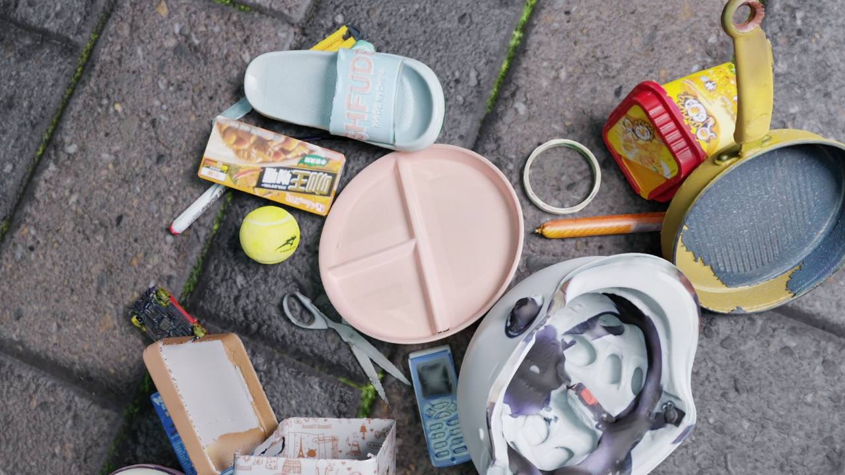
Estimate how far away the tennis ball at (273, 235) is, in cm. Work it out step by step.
Opposite edges: (239, 235), (300, 235)
Physical size across the line of sight ≈ 6.9 cm
Size in pixels = 300 - 239 = 61 px
Focal length ≈ 610 px
Distance = focal length × physical size / size in pixels = 610 × 6.9 / 61 = 69.0 cm
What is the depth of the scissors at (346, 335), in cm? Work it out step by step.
Opposite edges: (297, 291), (404, 383)
Physical size across the line of sight ≈ 16.1 cm
Size in pixels = √((404 - 297)² + (383 - 291)²) = 141 px
Distance = focal length × physical size / size in pixels = 610 × 16.1 / 141 = 69.7 cm
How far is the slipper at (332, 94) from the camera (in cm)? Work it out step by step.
Opposite edges: (248, 65), (444, 115)
Physical size across the line of sight ≈ 22.5 cm
Size in pixels = √((444 - 248)² + (115 - 65)²) = 202 px
Distance = focal length × physical size / size in pixels = 610 × 22.5 / 202 = 67.9 cm
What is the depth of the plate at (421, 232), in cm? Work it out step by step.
Opposite edges: (319, 243), (523, 243)
Physical size across the line of sight ≈ 22.0 cm
Size in pixels = 523 - 319 = 204 px
Distance = focal length × physical size / size in pixels = 610 × 22.0 / 204 = 65.8 cm
